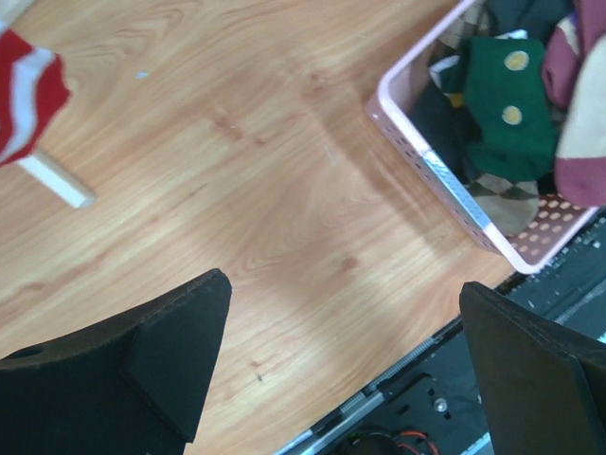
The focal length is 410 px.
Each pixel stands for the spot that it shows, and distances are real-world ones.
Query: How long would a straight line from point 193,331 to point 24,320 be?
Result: about 32.1 cm
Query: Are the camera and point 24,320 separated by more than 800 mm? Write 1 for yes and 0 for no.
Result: 0
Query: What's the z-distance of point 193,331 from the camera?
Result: about 12.1 cm
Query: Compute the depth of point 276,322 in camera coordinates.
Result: about 39.2 cm
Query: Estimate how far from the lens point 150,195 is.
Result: about 36.9 cm
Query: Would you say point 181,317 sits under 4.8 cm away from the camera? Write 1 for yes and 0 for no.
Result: 0
